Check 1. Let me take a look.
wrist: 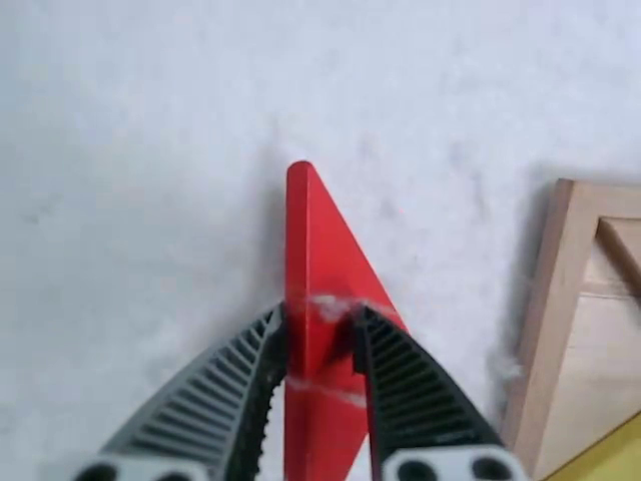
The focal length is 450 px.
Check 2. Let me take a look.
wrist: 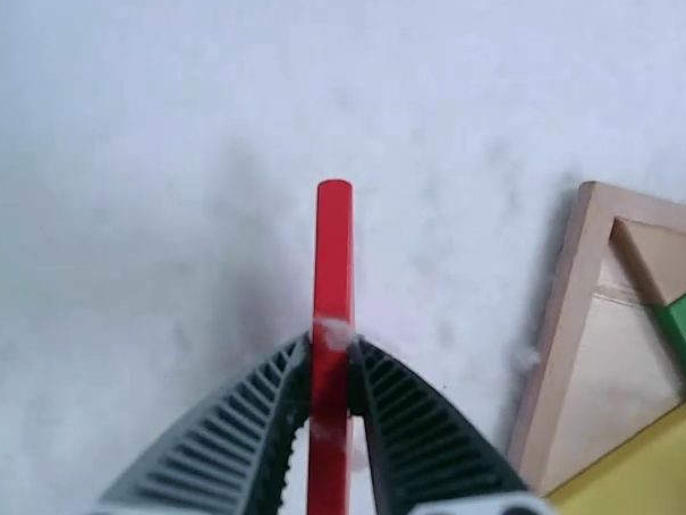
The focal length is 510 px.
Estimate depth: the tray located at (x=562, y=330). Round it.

7in.

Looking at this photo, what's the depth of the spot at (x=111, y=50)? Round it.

6in.

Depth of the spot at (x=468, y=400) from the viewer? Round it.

7in.

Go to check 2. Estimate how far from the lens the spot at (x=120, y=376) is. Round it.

6in.

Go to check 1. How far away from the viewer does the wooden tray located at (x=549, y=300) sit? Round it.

5in.

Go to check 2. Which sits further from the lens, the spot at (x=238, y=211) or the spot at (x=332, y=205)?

The spot at (x=238, y=211).

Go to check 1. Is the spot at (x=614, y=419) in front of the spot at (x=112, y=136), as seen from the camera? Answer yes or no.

No.

